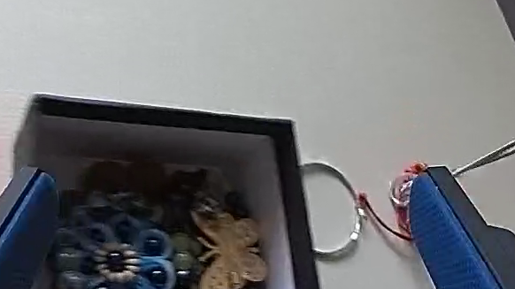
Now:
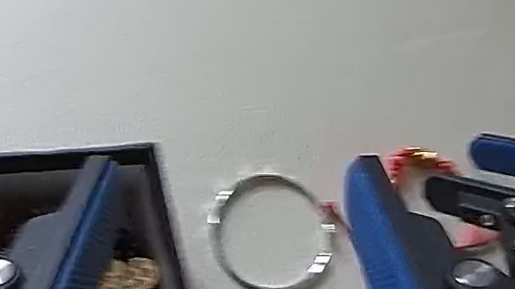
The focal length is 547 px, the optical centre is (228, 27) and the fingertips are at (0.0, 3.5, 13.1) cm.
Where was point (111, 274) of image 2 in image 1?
[226, 224]
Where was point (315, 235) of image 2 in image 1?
[351, 217]
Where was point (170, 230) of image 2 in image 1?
[300, 196]
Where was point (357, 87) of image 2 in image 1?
[389, 109]
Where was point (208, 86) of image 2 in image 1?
[283, 87]
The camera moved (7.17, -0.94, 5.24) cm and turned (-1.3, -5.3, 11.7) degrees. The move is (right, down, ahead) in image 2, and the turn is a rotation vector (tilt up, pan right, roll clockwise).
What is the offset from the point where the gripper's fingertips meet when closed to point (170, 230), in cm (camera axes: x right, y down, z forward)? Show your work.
In image 1: (300, 196)
Lens distortion: large, but it has little effect on this depth
Without the rotation = (300, 196) rotated by (1.3, 5.3, -11.7) degrees = (384, 162)
Parallax in x = 384 − 170 = 214 px
Pixels from centre = 384 − 228 = 156 px
Depth = (focal length × move right − pixels from centre × move ahead) / parallax = (547 × 7.17 − 156 × 5.24) / 214 = (3921.99 − 817.44) / 214 = 3104.55 / 214 = 14.5 cm
Right of the camera ≈ -1.6 cm
Down from the camera ≈ 5.7 cm
Offset = (right, down, depth) − fingertips = (-1.6, 5.7, 14.5) − (0.0, 3.5, 13.1) = (-1.6, 2.2, 1.4) cm
Between the fingers? no
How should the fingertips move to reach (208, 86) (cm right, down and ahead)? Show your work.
In image 1: (283, 87)
Lens distortion: small
Without the rotation = (283, 87) rotated by (1.3, 5.3, -11.7) degrees = (344, 58)
Parallax in x = 344 − 208 = 136 px
Pixels from centre = 344 − 228 = 116 px
Depth = (focal length × move right − pixels from centre × move ahead) / parallax = (547 × 7.17 − 116 × 5.24) / 136 = (3921.99 − 607.84) / 136 = 3314.15 / 136 = 24.4 cm
Right of the camera = (x − centre x) × depth / focal length = (208 − 228) × 24.4 / 547 = -0.9 cm
Down from the camera = (y − centre y) × depth / focal length = (86 − 27) × 24.4 / 547 = 2.6 cm
Offset = (right, down, depth) − fingertips = (-0.9, 2.6, 24.4) − (0.0, 3.5, 13.1) = (-0.9, -0.9, 11.3) cm
Between the fingers? no
